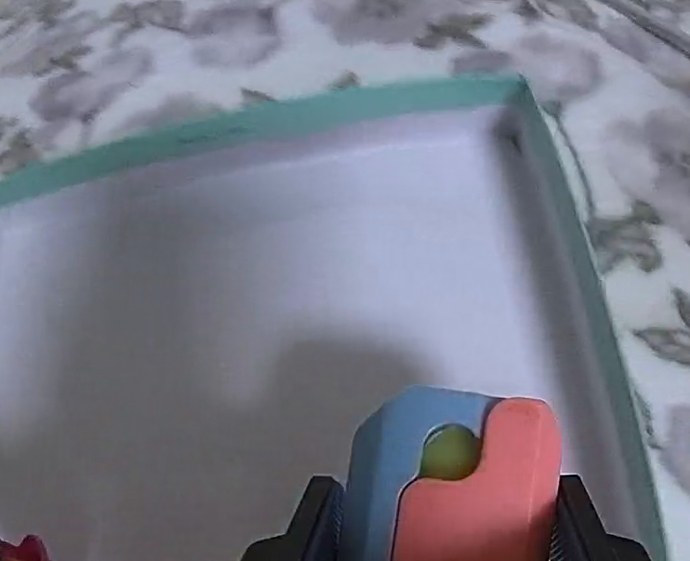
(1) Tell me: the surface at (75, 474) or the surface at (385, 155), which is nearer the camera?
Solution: surface at (75, 474)
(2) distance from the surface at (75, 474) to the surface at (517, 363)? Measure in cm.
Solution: 15.1
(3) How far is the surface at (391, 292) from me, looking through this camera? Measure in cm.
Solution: 18.6
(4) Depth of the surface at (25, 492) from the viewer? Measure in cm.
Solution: 17.2
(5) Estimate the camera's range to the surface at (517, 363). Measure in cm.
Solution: 16.8
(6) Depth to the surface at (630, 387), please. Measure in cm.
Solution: 13.1
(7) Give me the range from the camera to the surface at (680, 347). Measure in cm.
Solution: 16.5
